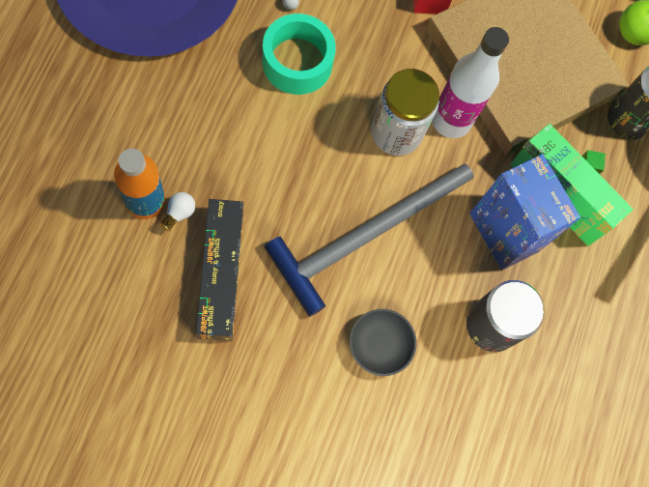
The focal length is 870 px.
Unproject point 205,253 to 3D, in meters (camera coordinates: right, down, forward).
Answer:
(-0.152, 0.013, 1.112)

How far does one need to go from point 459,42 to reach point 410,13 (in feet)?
0.318

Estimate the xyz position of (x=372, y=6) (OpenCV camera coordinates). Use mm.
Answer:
(71, -350, 1276)

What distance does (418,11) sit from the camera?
127.3 centimetres

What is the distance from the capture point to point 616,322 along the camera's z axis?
1175 millimetres

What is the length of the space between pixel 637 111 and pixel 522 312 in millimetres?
349

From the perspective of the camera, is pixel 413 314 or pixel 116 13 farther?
pixel 116 13

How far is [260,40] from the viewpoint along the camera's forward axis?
1245mm

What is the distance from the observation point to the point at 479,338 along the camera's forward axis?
1.117 meters

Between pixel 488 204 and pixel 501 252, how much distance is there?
0.073 m

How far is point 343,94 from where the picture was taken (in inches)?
48.53

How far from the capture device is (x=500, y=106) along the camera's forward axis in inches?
47.62

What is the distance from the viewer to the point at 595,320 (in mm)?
1173

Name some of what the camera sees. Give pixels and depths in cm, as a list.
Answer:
- box [220, 271]: 110.8 cm
- jar [405, 111]: 109.2 cm
- can [647, 100]: 114.7 cm

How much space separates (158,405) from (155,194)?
0.264 m

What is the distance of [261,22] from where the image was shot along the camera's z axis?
125.2cm
